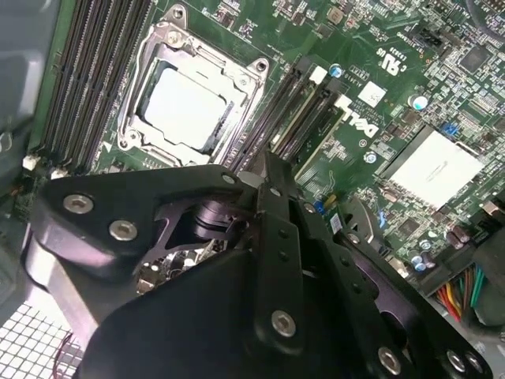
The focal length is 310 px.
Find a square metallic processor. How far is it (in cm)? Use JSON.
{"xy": [434, 167], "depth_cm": 19.9}
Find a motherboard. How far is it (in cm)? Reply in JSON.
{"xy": [377, 95], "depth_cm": 19.1}
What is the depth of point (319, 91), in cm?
18.5
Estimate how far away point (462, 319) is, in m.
0.21
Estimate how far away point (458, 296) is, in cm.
22.0
